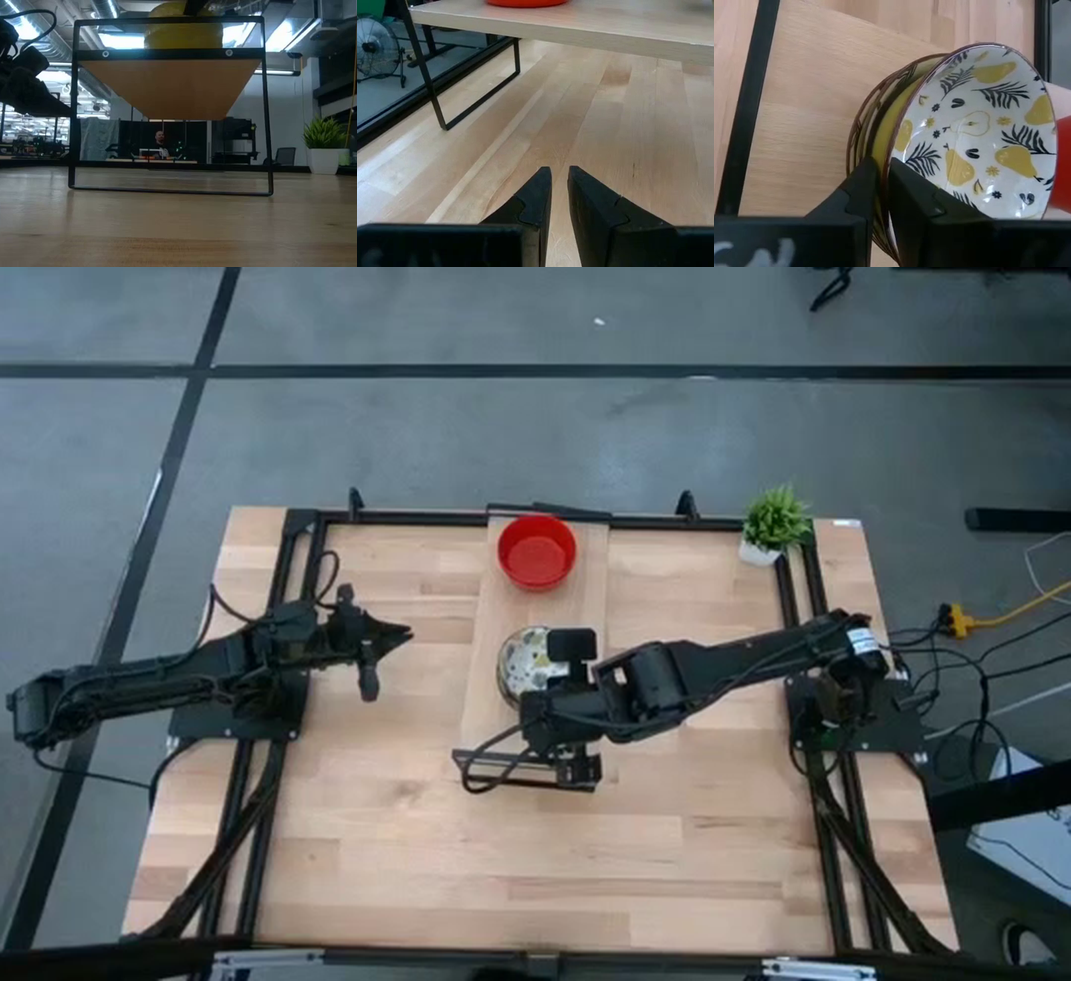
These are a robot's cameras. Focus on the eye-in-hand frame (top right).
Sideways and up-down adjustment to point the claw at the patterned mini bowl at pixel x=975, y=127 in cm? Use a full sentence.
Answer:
Aiming the tool tip at the patterned mini bowl at pixel x=975, y=127 without moving forward requires 6.3 cm to the right and 0.7 cm up.
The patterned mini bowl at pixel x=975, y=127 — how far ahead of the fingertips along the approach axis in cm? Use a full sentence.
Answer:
Along the gripper's pointing direction, the patterned mini bowl at pixel x=975, y=127 lies ahead of the fingertips by 4.6 cm.
